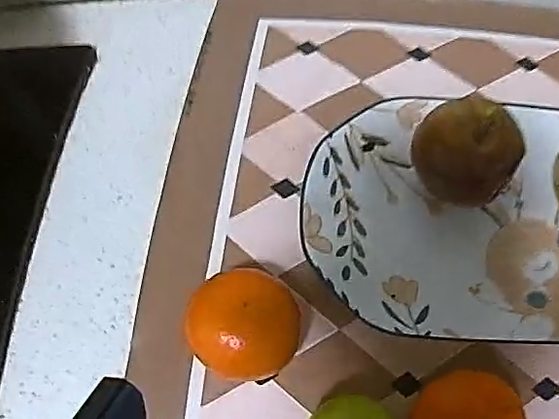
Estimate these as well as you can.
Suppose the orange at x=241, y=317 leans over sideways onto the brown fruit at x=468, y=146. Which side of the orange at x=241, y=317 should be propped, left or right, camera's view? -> right
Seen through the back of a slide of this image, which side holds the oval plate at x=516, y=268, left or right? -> left
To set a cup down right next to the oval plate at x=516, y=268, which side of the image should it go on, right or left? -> right
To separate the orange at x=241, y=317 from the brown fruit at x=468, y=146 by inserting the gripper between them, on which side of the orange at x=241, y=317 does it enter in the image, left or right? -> right
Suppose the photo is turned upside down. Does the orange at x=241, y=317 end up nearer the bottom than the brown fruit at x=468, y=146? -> no
